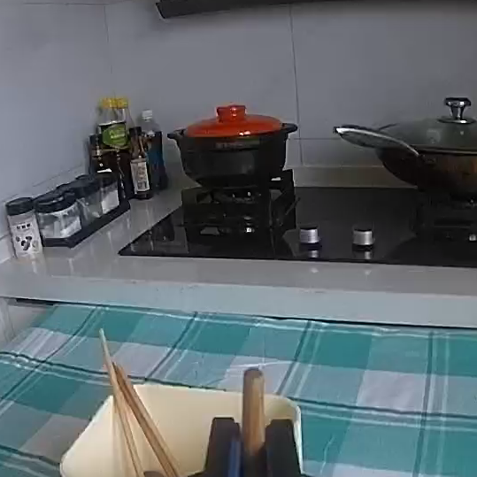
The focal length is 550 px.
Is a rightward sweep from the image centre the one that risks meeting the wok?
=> yes
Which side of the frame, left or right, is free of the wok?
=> left
